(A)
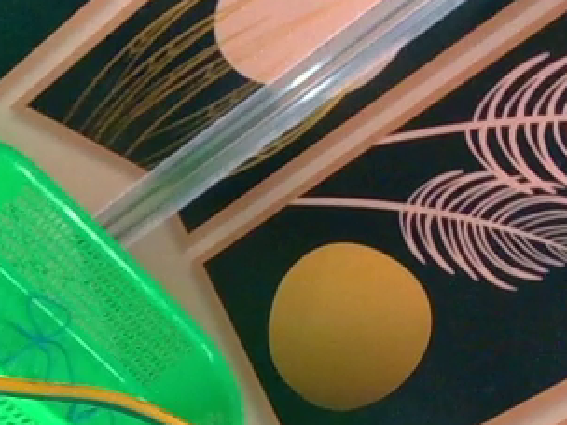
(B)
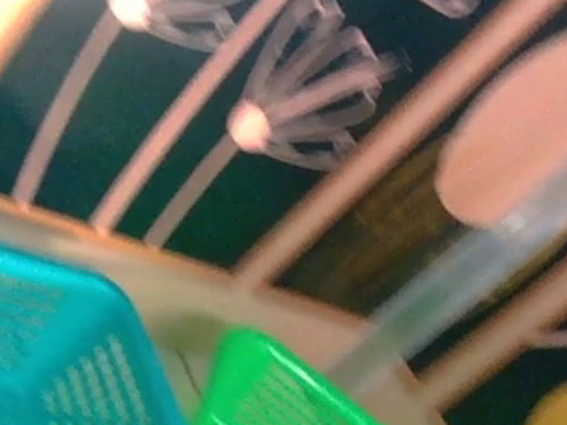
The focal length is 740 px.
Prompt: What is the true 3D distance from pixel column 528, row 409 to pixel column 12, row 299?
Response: 553 mm

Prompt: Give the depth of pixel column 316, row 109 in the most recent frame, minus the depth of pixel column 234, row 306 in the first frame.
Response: -251 mm

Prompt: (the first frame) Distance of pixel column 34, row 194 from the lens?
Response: 673 mm

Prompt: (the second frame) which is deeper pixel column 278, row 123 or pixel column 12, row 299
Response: pixel column 278, row 123

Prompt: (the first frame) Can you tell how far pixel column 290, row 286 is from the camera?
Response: 816 mm

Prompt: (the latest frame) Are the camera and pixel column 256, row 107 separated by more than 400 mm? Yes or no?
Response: yes

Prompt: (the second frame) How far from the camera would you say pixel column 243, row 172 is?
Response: 601 mm

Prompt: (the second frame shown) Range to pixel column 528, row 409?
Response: 784 mm

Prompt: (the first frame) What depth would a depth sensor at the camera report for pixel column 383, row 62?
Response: 834 mm

